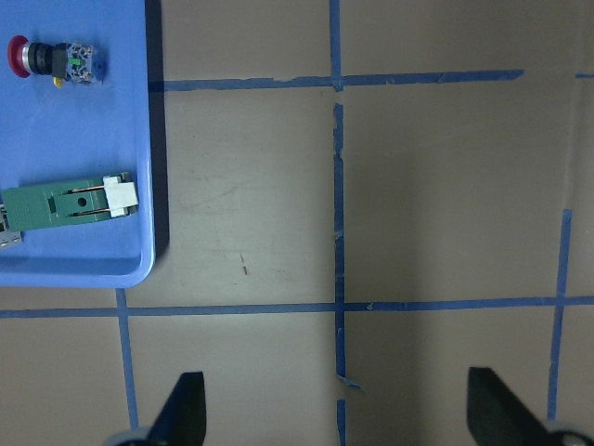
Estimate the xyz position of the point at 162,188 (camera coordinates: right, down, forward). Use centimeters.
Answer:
(-14.3, -3.8, 45.1)

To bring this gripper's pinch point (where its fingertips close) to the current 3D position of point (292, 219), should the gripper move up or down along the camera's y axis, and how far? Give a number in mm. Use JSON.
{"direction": "up", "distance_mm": 63}

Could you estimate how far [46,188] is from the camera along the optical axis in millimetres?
421

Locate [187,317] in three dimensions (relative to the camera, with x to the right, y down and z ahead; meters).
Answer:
(-0.124, 0.102, 0.477)

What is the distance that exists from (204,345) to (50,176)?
0.799ft

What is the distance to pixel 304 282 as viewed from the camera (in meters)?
0.468

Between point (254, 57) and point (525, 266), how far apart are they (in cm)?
35.8

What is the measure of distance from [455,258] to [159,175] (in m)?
0.325

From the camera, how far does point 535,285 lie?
466 mm

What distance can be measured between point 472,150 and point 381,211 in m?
0.111

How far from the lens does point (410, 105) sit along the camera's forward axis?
43.3 centimetres

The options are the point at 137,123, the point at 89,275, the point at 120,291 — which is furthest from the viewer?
the point at 120,291

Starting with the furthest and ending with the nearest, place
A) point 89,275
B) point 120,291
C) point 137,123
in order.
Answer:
point 120,291
point 89,275
point 137,123

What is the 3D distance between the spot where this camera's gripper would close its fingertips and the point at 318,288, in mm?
310

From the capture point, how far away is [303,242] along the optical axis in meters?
0.460

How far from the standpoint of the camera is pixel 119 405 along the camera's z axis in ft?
1.634

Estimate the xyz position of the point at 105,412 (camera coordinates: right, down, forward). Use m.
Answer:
(-0.226, 0.218, 0.500)

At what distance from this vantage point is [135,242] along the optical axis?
45.9cm

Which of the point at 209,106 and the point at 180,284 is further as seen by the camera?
the point at 180,284

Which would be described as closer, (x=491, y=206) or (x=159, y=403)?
(x=491, y=206)

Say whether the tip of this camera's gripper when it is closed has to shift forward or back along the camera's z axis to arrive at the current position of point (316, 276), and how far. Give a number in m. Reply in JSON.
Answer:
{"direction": "forward", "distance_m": 0.307}

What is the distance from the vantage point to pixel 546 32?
0.419 meters

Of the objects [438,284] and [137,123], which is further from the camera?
[438,284]

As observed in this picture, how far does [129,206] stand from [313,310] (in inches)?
8.67

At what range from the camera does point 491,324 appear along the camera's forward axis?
475 millimetres

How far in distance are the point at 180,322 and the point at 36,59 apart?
297mm

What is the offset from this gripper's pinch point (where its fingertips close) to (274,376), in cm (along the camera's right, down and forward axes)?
(-4.1, 11.5, 32.9)
